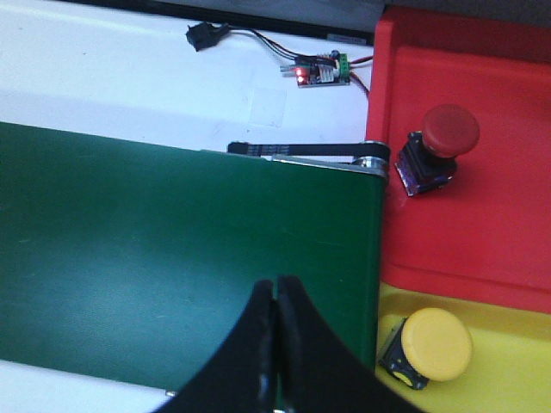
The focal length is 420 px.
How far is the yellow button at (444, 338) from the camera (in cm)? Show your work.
Actual span ~ 3.7 cm
Endpoints: (409, 362), (464, 325)
Span in the image = sqrt((464 - 409)**2 + (362 - 325)**2) = 66 px
Depth = focal length * actual span / span in the image = 420 * 3.7 / 66 = 23.5 cm
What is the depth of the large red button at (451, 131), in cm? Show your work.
Actual span ~ 3.6 cm
Endpoints: (422, 131), (479, 131)
Span in the image = 479 - 422 = 57 px
Depth = focal length * actual span / span in the image = 420 * 3.6 / 57 = 26.5 cm
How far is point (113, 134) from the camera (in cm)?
37.6
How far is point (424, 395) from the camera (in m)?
0.29
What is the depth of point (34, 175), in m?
0.28
